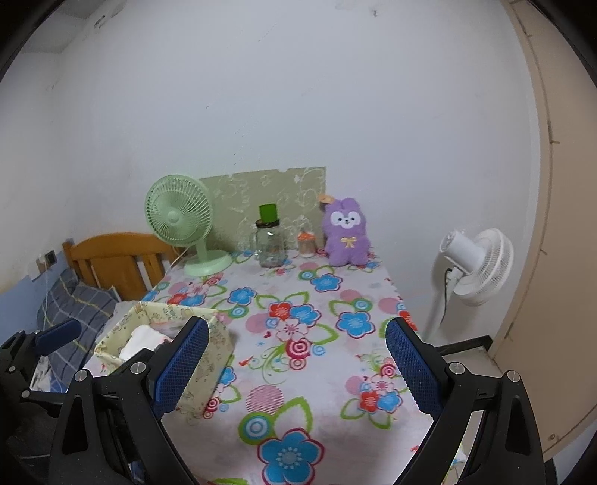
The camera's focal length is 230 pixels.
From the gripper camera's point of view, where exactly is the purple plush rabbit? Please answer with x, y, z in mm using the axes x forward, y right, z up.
(674, 138, 92)

